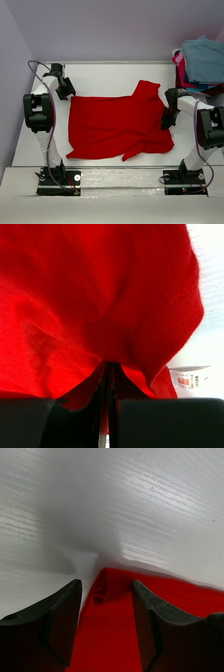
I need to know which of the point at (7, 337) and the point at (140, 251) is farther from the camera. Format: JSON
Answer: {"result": "point at (7, 337)"}
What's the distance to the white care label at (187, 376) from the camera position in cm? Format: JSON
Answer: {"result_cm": 16.1}
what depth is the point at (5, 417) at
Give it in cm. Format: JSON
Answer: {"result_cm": 3.2}
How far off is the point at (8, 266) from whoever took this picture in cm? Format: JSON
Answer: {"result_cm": 9.8}
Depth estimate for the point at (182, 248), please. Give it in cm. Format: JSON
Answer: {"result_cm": 8.1}
